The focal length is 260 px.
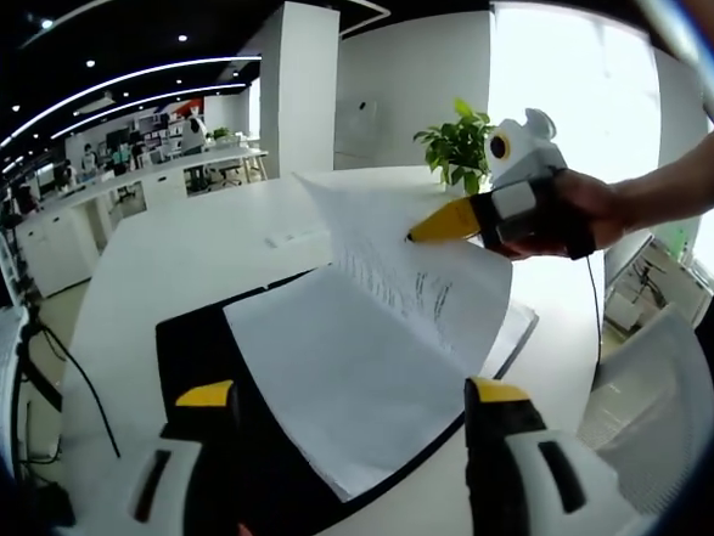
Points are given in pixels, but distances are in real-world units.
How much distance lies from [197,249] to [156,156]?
9.839ft

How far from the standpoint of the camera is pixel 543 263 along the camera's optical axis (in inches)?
19.48

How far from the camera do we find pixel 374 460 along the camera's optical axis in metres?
0.173

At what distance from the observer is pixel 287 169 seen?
2711 mm

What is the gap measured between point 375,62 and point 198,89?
5.156 m

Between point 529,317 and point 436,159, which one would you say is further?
point 436,159

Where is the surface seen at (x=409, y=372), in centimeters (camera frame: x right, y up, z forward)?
(5.6, -11.1, 25.3)

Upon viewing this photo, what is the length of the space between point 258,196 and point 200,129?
12.970 feet

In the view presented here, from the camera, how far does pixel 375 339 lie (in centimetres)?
29.2

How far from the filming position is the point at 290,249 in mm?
484

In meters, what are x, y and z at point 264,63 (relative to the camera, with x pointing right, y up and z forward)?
(-1.071, 2.408, 2.158)

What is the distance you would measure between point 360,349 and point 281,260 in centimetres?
24.1

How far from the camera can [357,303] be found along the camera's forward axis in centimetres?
34.4

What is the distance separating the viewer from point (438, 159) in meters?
0.854

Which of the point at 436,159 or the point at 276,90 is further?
the point at 276,90

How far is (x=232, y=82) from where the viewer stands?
4891mm
